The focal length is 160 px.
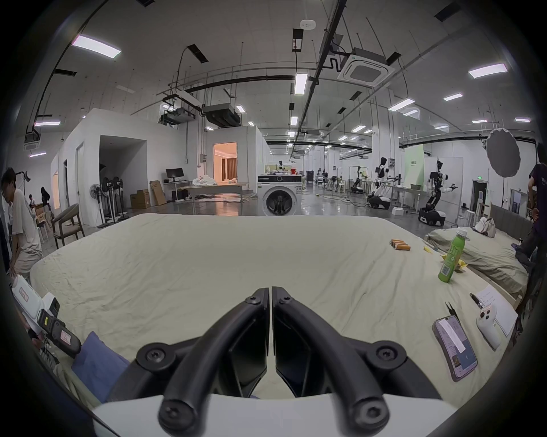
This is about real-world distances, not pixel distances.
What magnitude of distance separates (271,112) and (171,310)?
959.6 centimetres

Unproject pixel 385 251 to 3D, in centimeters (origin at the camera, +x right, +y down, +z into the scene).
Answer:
(43.9, 12.9, 52.7)

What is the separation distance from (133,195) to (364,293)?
6384 mm

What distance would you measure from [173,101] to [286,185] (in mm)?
5737

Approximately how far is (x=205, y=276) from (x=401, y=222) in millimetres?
3853

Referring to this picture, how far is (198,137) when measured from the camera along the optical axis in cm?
575.2

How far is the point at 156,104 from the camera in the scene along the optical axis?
13.872ft

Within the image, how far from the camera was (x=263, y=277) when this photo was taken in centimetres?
42.5

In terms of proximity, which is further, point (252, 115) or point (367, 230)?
point (252, 115)

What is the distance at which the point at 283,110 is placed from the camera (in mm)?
7603

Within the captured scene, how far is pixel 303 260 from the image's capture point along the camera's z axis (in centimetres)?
50.8

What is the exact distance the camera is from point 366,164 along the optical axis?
276.98 inches

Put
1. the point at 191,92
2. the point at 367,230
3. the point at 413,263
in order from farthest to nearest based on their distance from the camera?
the point at 191,92
the point at 367,230
the point at 413,263

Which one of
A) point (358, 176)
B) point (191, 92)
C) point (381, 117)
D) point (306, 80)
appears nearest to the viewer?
point (306, 80)

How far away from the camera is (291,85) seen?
18.741 feet

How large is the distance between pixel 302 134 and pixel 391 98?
16.213 feet

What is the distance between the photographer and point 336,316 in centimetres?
28.0

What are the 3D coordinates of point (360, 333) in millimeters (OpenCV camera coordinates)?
(164, 216, 227)

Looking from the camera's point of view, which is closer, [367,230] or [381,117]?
[367,230]

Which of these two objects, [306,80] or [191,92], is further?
[191,92]

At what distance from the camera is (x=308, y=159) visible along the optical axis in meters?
7.48

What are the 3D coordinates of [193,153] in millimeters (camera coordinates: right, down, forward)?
(-3333, -2701, 5817)

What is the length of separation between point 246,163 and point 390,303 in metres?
6.96
